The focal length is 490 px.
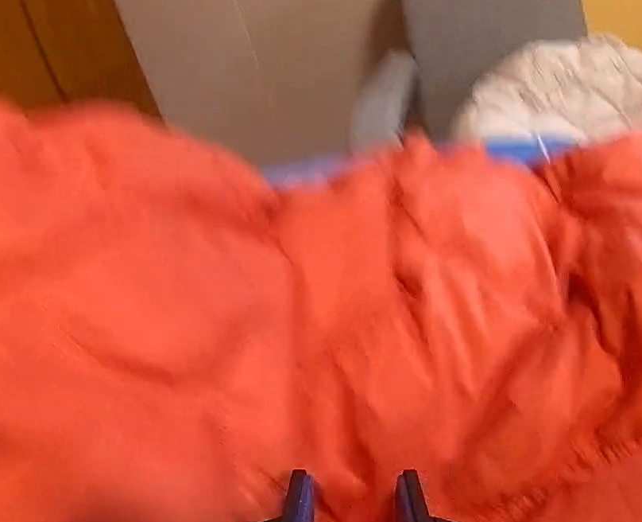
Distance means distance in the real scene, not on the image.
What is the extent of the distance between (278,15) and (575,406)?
1474mm

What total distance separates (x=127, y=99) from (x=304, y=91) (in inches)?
23.10

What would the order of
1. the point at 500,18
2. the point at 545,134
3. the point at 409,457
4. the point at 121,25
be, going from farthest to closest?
the point at 121,25, the point at 500,18, the point at 545,134, the point at 409,457

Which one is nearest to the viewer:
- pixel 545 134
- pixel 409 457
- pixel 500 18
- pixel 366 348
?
pixel 409 457

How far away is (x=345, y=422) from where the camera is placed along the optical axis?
14.5cm

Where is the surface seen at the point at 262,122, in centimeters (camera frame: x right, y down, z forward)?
(-19.5, -46.4, 159.1)

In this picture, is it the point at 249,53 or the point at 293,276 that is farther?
the point at 249,53

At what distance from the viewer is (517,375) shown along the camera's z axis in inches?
5.62

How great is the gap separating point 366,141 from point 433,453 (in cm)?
55.5

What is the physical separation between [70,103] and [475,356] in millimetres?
1468

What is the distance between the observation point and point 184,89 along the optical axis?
5.197 ft

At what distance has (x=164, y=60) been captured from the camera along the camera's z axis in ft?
5.04

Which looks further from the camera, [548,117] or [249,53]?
[249,53]

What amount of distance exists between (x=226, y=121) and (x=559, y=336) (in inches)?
63.30

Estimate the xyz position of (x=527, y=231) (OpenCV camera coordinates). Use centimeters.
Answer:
(8.0, -1.4, 18.1)

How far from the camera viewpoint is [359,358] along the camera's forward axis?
0.515 ft

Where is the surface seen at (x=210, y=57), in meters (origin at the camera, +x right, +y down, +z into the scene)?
(-0.363, -0.679, 1.494)

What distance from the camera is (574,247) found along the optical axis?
0.17 metres

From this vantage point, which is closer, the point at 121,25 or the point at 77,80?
the point at 77,80

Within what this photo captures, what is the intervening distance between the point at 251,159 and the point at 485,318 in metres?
1.60

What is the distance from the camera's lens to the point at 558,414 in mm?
128

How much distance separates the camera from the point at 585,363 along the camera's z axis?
138 mm

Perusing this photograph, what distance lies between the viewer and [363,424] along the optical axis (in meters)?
0.14
